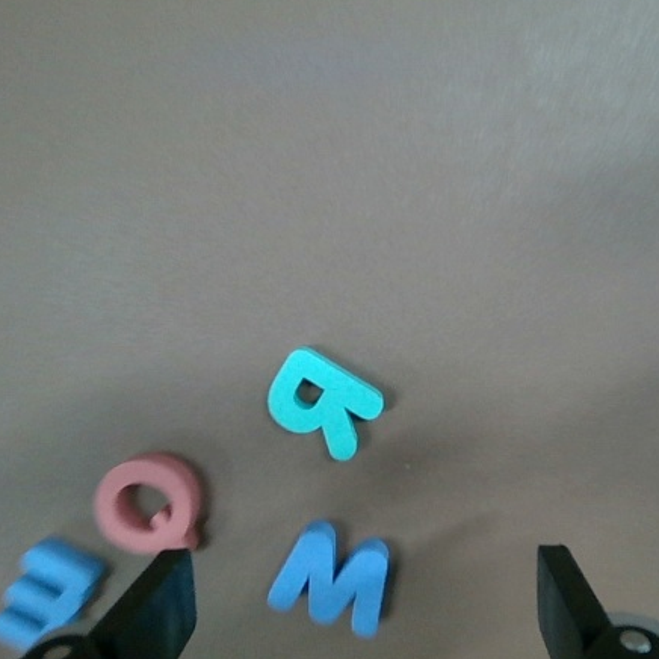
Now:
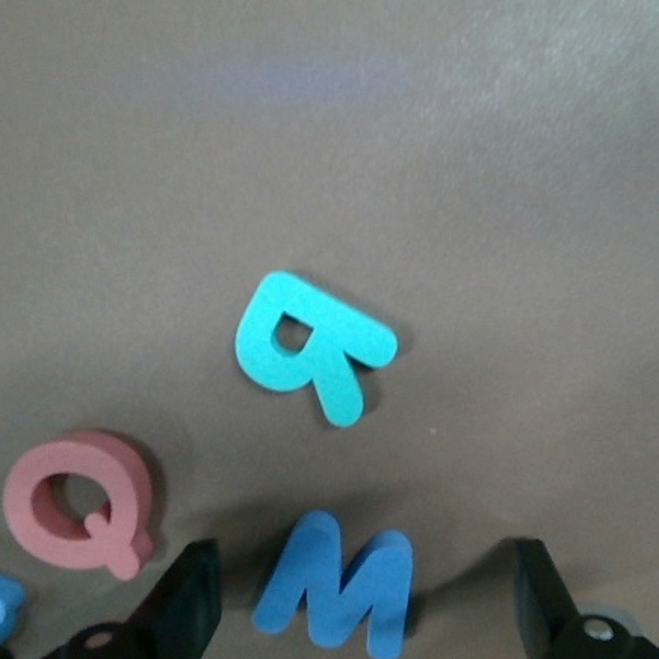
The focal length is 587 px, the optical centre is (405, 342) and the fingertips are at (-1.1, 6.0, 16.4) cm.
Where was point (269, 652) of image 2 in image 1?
[279, 625]
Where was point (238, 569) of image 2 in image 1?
[259, 559]
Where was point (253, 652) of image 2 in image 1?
[267, 624]
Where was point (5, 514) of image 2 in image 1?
[94, 512]
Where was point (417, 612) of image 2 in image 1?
[391, 600]
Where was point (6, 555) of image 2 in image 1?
[94, 538]
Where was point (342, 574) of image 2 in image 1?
[335, 568]
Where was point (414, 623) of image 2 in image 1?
[389, 608]
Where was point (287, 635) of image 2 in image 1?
[293, 613]
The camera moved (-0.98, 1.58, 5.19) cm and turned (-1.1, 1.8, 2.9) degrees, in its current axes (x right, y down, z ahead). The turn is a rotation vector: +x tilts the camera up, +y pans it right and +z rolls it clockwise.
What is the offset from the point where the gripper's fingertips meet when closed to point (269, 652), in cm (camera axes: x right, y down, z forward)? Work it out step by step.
In image 1: (279, 625)
Lens distortion: small
With the camera's turn undone = (279, 625) rotated by (1.1, -1.8, -2.9) degrees = (275, 620)
Parallax in y = 620 - 652 = -32 px
Pixels from centre = 620 - 342 = 278 px
Depth = (focal length * move down - pixels from centre * move ahead) / parallax = (587 * 1.58 - 278 * 5.19) / (-32) = (927.46 - 1442.82) / (-32) = -515.36 / (-32) = 16.1 cm
Right of the camera = (x - centre x) * depth / focal length = (269 - 405) * 16.1 / 587 = -3.7 cm
Down from the camera = (y - centre y) * depth / focal length = (652 - 342) * 16.1 / 587 = 8.5 cm
From the fingertips = (right, down, depth) - fingertips = (-3.7, 8.5, 16.1) - (-1.1, 6.0, 16.4) = (-2.6, 2.5, -0.3) cm
Between the fingers? no
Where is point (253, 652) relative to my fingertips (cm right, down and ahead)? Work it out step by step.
In image 1: (267, 624)
Lens distortion: small
With the camera's turn undone = (267, 624) rotated by (1.1, -1.8, -2.9) degrees = (263, 619)
Parallax in y = 619 - 652 = -33 px
Pixels from centre = 619 - 342 = 277 px
Depth = (focal length * move down - pixels from centre * move ahead) / parallax = (587 * 1.58 - 277 * 5.19) / (-33) = (927.46 - 1437.63) / (-33) = -510.17 / (-33) = 15.5 cm
Right of the camera = (x - centre x) * depth / focal length = (253 - 405) * 15.5 / 587 = -4.0 cm
Down from the camera = (y - centre y) * depth / focal length = (652 - 342) * 15.5 / 587 = 8.2 cm
From the fingertips = (right, down, depth) - fingertips = (-4.0, 8.2, 15.5) - (-1.1, 6.0, 16.4) = (-2.9, 2.2, -0.9) cm
Between the fingers? no
